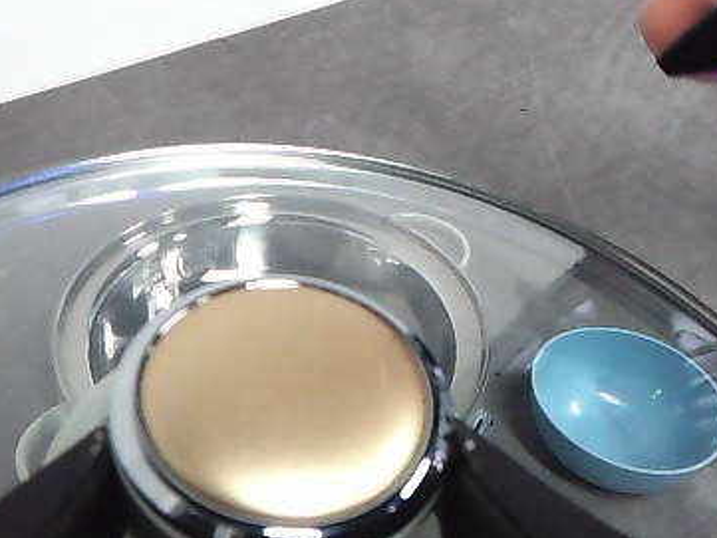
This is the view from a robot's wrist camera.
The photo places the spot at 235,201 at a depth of 200 mm.
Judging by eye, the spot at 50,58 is 876 mm from the camera.
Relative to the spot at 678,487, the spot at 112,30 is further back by 312 mm.
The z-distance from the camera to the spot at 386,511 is 99 mm.
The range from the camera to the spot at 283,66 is 936 mm.
